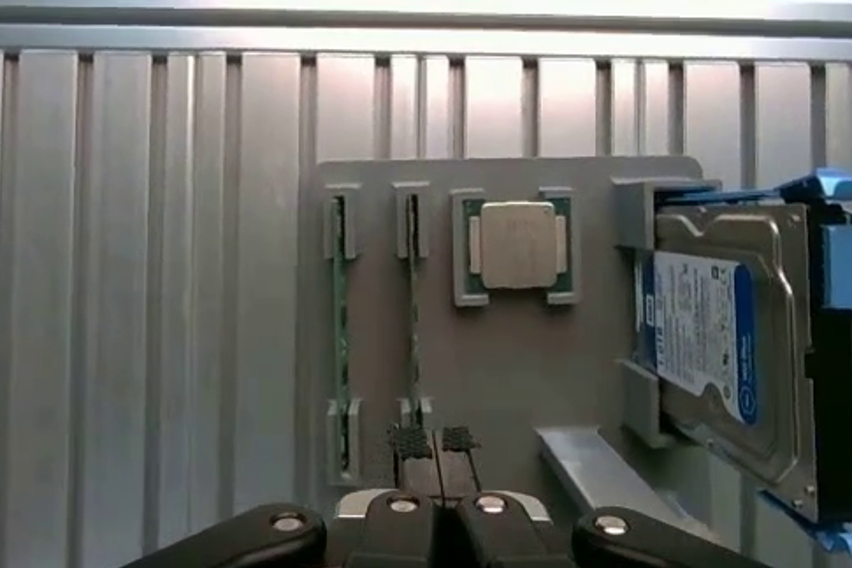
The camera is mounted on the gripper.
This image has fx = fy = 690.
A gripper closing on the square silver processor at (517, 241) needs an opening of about 0.047m.
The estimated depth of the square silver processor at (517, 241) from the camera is 0.349m.
